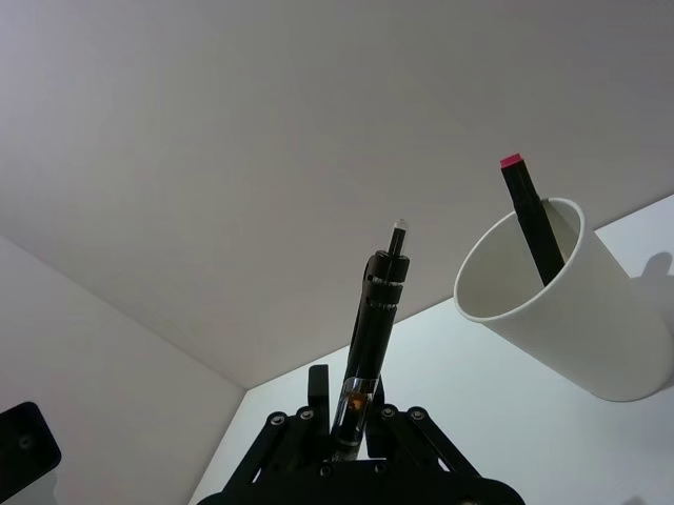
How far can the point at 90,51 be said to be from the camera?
0.391 m

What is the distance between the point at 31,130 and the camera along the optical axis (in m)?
0.493

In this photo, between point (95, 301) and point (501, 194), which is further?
point (95, 301)

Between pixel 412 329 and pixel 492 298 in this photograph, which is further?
pixel 412 329

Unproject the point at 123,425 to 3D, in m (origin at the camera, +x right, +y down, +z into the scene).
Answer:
(-0.351, 0.288, 0.684)

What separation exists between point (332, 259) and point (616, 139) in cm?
30.5

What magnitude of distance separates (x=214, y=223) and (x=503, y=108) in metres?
0.354

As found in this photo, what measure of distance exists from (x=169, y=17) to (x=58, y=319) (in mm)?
555

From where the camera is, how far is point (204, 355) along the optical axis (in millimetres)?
801

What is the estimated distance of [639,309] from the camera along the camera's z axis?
22.5 cm

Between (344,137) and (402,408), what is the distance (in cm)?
27.9

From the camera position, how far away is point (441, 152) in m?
0.357

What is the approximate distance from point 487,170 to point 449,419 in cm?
22.4

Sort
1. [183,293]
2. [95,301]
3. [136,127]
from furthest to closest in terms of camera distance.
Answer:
[95,301], [183,293], [136,127]

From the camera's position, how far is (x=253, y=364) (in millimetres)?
768

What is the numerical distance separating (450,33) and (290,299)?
39.9 centimetres

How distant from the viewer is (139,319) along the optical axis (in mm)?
774

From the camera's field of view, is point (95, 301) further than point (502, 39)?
Yes

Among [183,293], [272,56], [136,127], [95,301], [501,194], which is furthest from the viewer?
[95,301]

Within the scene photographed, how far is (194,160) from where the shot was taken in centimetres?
45.2

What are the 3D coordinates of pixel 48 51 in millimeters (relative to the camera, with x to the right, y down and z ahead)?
(-281, -200, 405)

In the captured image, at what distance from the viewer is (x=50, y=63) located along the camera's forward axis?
0.417 metres

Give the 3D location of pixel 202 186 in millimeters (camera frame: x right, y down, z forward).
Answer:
(-152, -77, 479)
